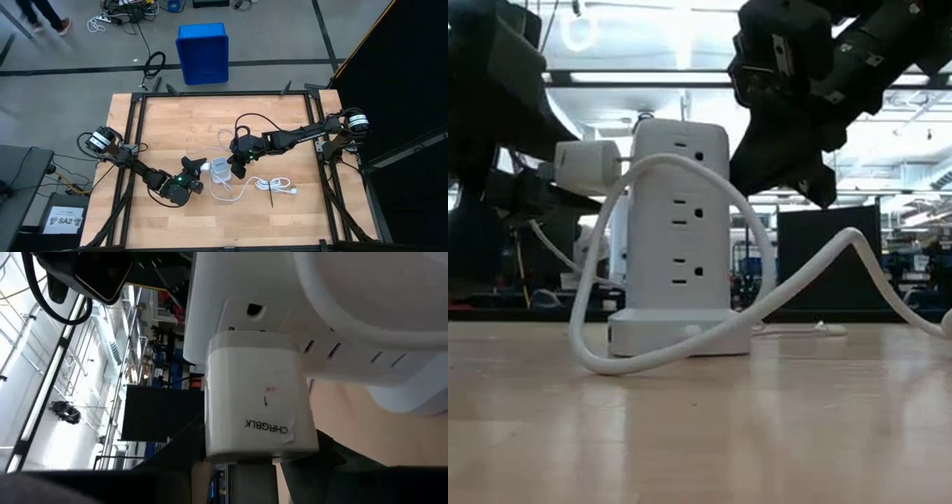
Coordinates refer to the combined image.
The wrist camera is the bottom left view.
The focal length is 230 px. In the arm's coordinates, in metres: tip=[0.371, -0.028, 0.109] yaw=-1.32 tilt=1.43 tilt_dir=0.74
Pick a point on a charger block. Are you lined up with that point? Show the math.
Charger block: at (256, 395)
Where the gripper would land if lowered vertically: (431, 447)
Error right in the image ~ 0.037 m, after correcting for the viewing angle (in raw pixels, the point is left of the landing spot)
Error up in the image ~ -0.015 m, after correcting for the viewing angle (in raw pixels, the point is above the landing spot)
Image right, in the arm's axes = (cos(yaw), sin(yaw)) = (cos(-1.32), sin(-1.32)) = (0.248, -0.969)
Image up, in the arm's axes = (-sin(yaw), cos(yaw)) = (0.969, 0.248)
Move = error right * image right + error up * image up = 0.037 * (0.248, -0.969) + (-0.015) * (0.969, 0.248) = (-0.005, -0.040) m
Target = tip + move = (0.371, -0.028) + (-0.005, -0.040) = (0.366, -0.068) m
Distance to move = sqrt((-0.005)**2 + (-0.040)**2) = 0.040 m
Lined up (within 0.02 m)? 0.040 >= 0.02, so no
